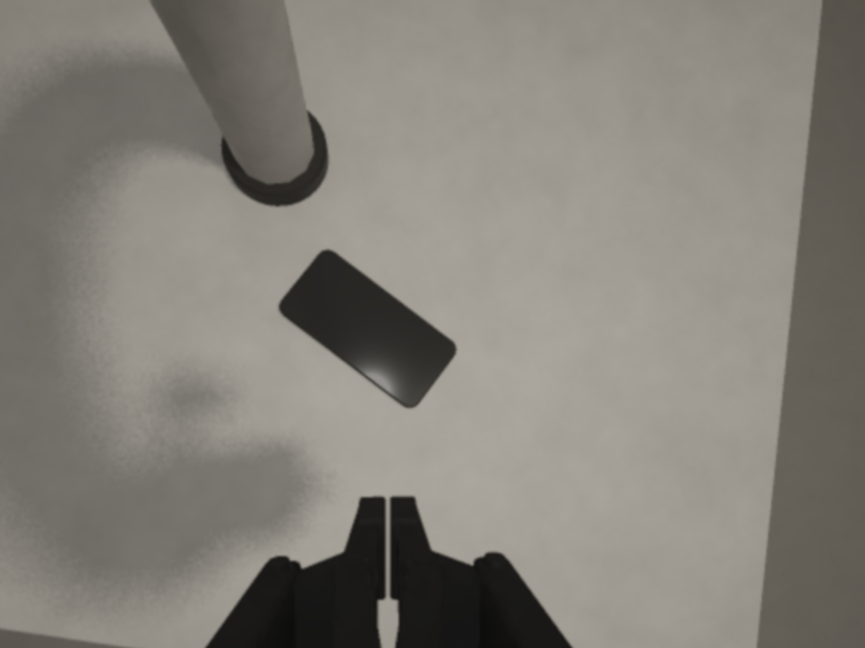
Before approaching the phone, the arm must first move 2 centimetres left and 6 centimetres up.
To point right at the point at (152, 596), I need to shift 19 centimetres left and 16 centimetres down.
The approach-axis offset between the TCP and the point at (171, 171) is 32 centimetres.
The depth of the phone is 42 centimetres.
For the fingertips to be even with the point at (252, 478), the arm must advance 27 centimetres.
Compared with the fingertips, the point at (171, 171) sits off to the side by 19 centimetres left.
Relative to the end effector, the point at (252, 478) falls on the left.
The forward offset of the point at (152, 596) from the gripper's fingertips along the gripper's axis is 24 centimetres.
